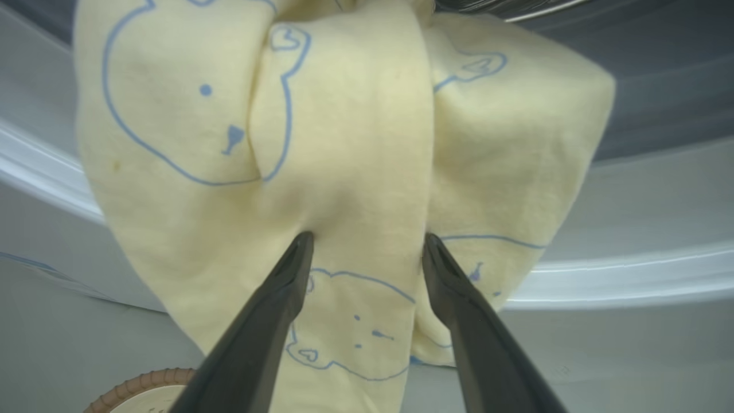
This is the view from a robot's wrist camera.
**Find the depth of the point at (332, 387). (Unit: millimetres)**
approx. 141 mm

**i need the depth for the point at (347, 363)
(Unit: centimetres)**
approx. 12.9 cm

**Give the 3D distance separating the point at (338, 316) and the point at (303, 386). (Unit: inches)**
approx. 2.2 in

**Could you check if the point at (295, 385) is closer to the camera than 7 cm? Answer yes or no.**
no

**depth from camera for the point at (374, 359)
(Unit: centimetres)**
approx. 12.3 cm

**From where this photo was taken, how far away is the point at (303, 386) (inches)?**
approx. 5.6 in

